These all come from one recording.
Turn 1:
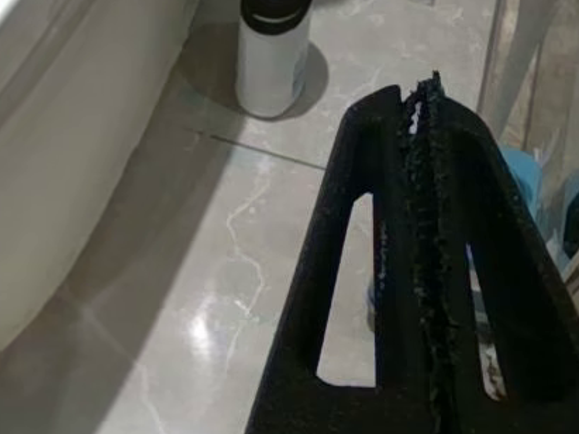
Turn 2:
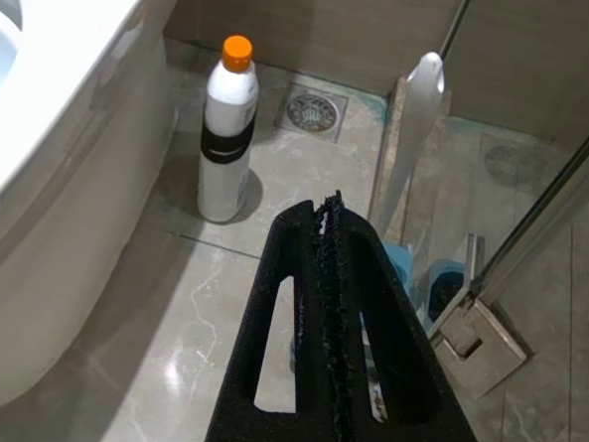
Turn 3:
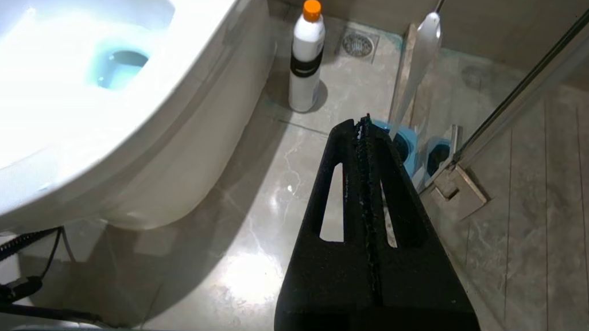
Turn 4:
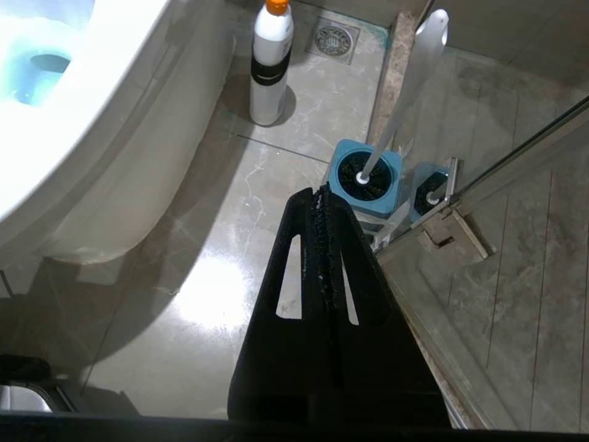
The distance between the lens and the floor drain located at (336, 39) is 33.4in.
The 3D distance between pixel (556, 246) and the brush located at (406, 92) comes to 21.3in.
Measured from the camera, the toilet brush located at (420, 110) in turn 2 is 19.5in away.
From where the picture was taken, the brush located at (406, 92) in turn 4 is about 15.4in away.
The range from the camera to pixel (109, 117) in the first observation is 30.1in.
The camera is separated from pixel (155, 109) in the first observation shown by 34.1in.
